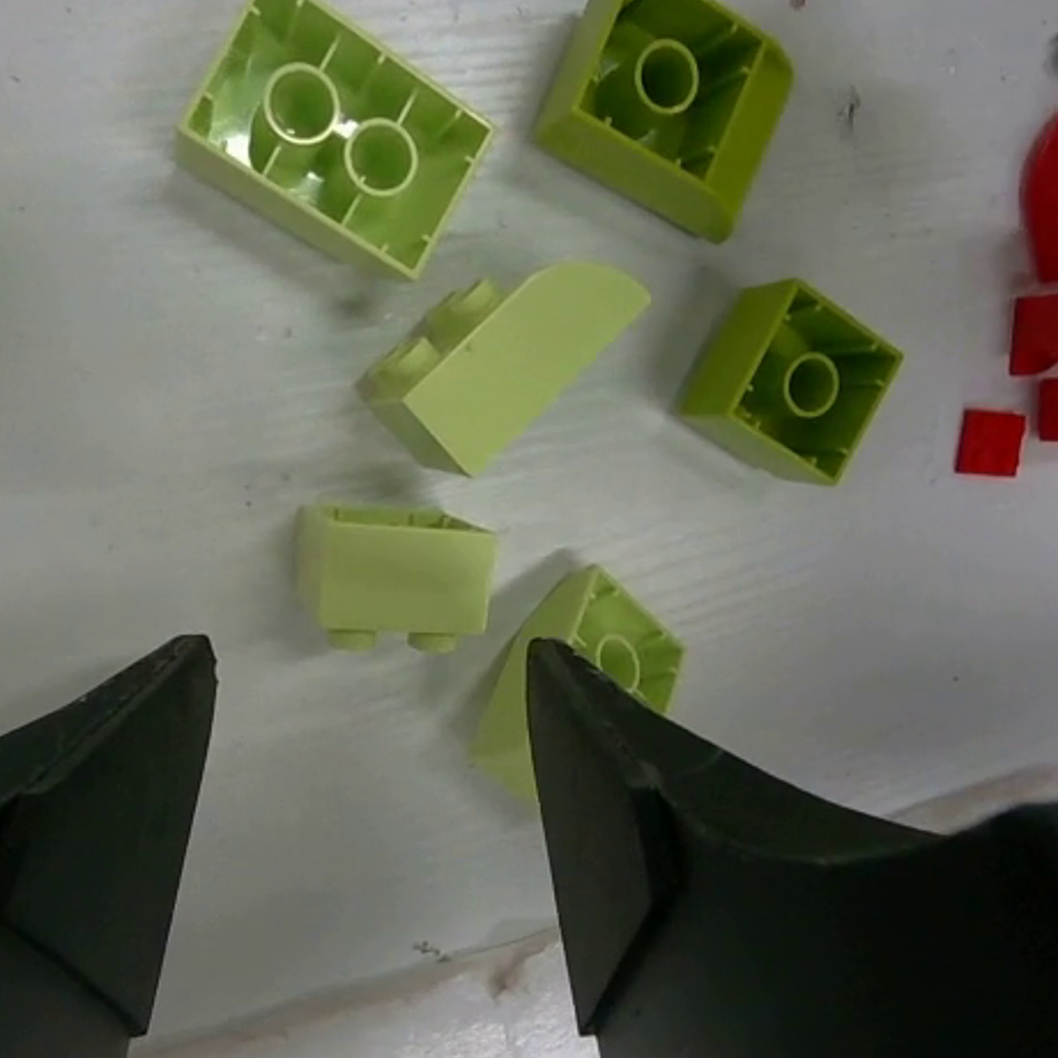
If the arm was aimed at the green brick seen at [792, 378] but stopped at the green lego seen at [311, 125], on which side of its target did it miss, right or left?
left
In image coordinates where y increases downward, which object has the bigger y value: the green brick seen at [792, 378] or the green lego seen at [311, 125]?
the green brick
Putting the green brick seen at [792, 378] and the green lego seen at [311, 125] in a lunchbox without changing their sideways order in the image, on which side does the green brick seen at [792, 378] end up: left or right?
right
